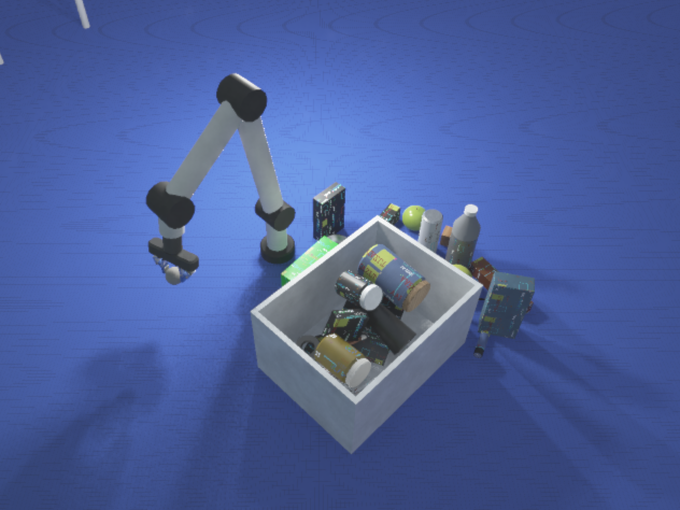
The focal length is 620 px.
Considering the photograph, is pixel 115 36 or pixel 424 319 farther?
pixel 115 36

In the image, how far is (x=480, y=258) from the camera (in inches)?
64.57

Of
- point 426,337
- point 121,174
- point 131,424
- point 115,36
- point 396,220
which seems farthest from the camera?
point 115,36

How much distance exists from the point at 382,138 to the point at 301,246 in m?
0.54

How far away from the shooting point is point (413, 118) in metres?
2.10

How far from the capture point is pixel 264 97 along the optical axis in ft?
4.10

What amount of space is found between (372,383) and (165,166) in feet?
3.58

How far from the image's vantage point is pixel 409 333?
1.35 m

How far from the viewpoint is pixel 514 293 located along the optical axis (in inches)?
54.99

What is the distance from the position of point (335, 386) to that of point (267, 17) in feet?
6.11

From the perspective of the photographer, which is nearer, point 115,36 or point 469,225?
point 469,225

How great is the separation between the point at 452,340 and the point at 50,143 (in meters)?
1.44

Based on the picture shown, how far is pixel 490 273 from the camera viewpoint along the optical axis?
1607 mm

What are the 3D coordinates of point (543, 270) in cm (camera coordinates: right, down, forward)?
(53.7, 4.1, 166.7)

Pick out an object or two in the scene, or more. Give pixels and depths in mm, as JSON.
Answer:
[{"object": "bottle", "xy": [464, 238], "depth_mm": 1557}, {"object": "box", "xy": [346, 324], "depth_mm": 1309}, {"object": "jar", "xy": [342, 359], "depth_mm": 1244}, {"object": "can", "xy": [430, 229], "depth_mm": 1607}]

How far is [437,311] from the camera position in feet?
4.92

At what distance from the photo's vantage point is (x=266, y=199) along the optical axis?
4.881 feet

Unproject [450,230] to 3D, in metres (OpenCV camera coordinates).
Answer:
(0.299, -0.066, 1.702)
